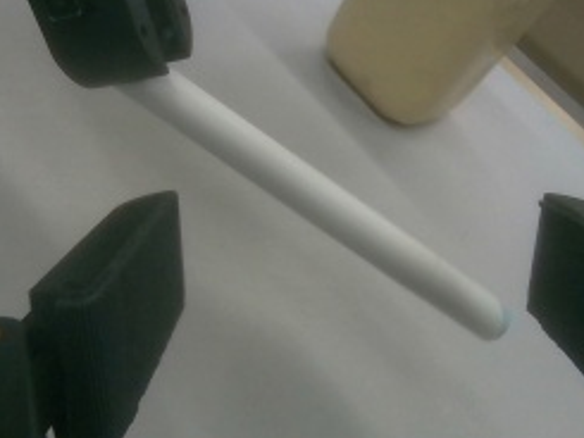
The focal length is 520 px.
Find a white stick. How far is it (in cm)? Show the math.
Location: (170, 96)
Opposite edges: (308, 217), (333, 182)
Apparent span = sqrt((333 - 308)^2 + (217 - 182)^2) = 43 px
Physical span: about 1.1 cm
Distance = focal length * physical span / apparent span = 520 * 1.1 / 43 = 13.3 cm
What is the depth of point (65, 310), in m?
0.063
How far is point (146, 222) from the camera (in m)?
0.083
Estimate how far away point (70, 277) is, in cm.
6.8
